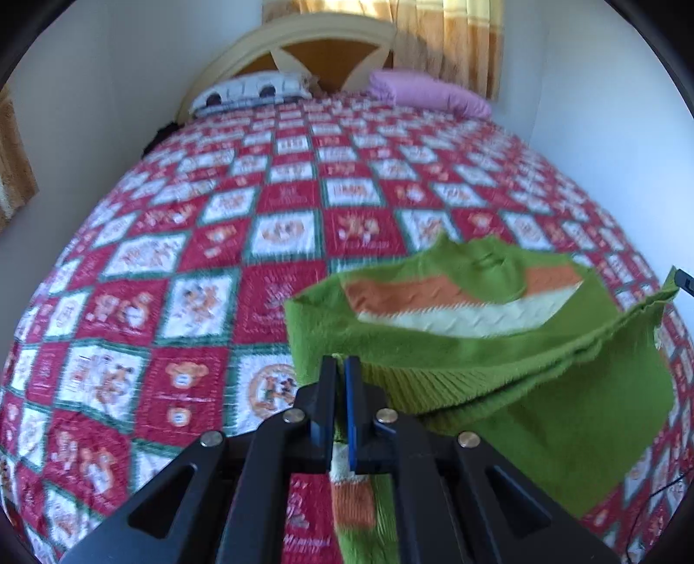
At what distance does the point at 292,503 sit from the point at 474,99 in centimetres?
143.6

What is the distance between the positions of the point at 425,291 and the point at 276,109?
100.8 centimetres

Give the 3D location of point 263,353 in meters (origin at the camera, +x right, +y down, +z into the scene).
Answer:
(-0.062, 0.047, 0.209)

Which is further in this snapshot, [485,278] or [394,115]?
[394,115]

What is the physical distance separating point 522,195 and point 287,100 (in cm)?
100.6

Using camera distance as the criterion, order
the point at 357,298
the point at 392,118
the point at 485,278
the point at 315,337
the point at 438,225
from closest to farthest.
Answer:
the point at 315,337
the point at 357,298
the point at 485,278
the point at 438,225
the point at 392,118

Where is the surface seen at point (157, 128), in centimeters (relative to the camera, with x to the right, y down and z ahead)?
(-111.0, -103.3, 109.5)

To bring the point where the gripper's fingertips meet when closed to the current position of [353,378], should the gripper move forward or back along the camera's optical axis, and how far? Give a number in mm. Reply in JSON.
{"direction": "back", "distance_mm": 30}

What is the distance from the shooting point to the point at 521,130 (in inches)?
53.53

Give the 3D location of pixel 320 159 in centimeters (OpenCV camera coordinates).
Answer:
(-3.5, -27.0, 46.9)

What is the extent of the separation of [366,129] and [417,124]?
20.8cm

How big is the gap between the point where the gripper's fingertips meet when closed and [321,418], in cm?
5.3

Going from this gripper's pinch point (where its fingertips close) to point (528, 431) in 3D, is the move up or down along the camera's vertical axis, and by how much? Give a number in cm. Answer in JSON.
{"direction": "down", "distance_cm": 7.4}

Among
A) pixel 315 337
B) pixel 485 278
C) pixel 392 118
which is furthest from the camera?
pixel 392 118

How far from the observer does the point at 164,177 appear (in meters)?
0.474

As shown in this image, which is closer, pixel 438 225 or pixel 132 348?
pixel 132 348

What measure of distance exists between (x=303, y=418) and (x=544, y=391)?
214 millimetres

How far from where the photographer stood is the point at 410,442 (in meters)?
0.066

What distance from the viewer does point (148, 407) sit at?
170mm

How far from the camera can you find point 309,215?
0.325 metres

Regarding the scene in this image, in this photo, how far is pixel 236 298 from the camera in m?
0.247

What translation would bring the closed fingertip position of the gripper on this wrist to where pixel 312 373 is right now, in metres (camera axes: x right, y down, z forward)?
(-0.018, 0.018, 0.049)

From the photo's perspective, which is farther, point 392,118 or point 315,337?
point 392,118

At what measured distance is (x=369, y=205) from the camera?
344mm

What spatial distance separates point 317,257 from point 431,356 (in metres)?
0.153

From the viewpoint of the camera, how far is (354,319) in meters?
0.211

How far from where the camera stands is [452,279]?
25.6cm
